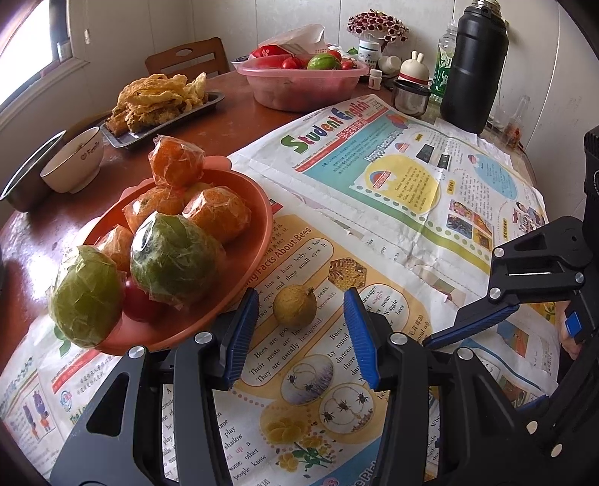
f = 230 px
i need the depth for the newspapers at (x=376, y=224)
I need it in mm. A rough figure will do. Use a full sentence. Measured from the camera, the newspapers at (x=376, y=224) are 167 mm away.
How far into the scene is the orange plate at (x=259, y=239), counting from the camera? I need it in mm. A rough figure will do. Use a full sentence. The picture puts the orange plate at (x=259, y=239) at a depth of 134 mm.
does the camera sit more than 100 mm from pixel (x=345, y=182)
Return a boolean. true
What's the camera's distance to pixel (x=225, y=394)? I need it in mm. A rough figure will do. Use a full sentence. In camera coordinates, pixel (x=225, y=394) has a depth of 95 mm.
